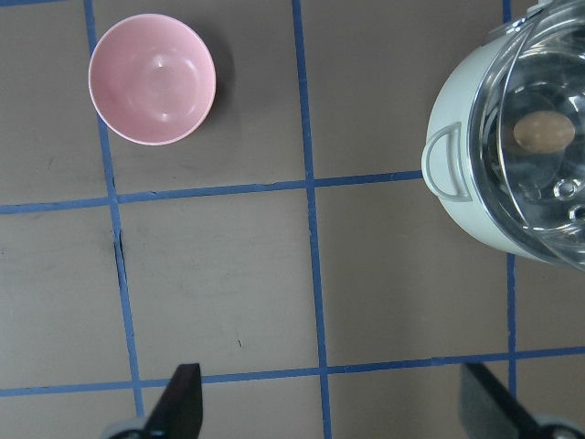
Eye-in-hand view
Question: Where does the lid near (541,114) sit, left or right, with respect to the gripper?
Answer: right

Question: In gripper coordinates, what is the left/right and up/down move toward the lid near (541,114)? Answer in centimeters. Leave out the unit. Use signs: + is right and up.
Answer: (24.4, 13.8)

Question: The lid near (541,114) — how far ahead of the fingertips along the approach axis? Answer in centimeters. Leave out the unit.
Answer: 29.4

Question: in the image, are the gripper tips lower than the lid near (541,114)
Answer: yes

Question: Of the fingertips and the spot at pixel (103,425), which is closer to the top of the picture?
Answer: the fingertips

